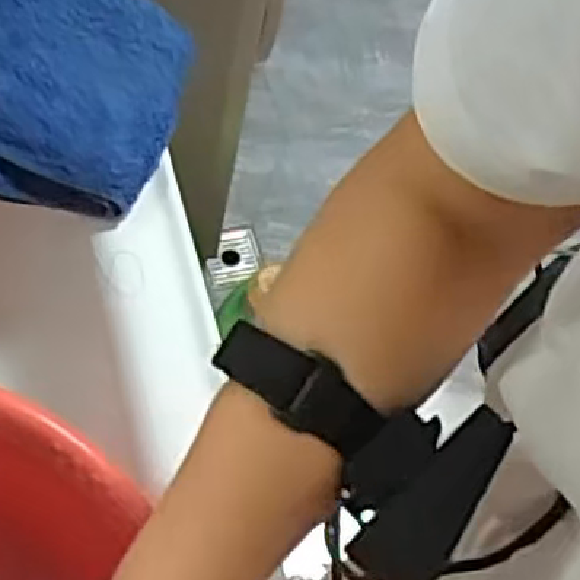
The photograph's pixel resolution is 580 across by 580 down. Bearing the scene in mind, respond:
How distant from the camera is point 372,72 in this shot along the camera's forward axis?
5.847ft

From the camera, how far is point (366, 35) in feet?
5.98

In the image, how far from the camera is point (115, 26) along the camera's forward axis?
65.6 cm

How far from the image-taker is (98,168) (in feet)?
1.98

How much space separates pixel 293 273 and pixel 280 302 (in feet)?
0.04

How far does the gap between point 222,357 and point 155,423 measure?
229mm

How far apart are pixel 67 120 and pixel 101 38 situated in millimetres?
74

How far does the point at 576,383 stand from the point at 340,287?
0.285 ft

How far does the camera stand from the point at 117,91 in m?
0.64

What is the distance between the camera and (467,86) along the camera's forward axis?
302 mm

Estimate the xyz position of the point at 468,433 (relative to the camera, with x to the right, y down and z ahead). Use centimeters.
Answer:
(6.6, 5.2, 38.3)

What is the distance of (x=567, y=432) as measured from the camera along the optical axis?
346mm

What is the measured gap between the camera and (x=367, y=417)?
1.203ft

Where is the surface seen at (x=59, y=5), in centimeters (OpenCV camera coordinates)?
(-16.4, -20.2, 65.2)

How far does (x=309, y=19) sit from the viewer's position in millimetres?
1861

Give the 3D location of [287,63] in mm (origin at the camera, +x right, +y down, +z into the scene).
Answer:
(-4, -437, 1820)

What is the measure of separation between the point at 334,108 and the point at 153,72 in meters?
1.15
